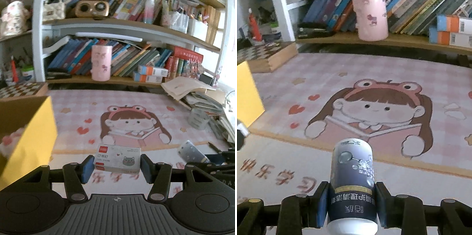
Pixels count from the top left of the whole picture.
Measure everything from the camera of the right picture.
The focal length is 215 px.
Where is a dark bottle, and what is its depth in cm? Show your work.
Location: (352, 182)
Edge pixels: (328, 193), (374, 190)
Size in the image = √((374 - 328)² + (193 - 190)²) = 46 px
Actual size ≈ 2.6 cm
Distance = focal length × actual size / size in the image = 215 × 2.6 / 46 = 12.2 cm
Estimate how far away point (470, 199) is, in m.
0.217
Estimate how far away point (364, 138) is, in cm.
32.0
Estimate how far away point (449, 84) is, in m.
0.408
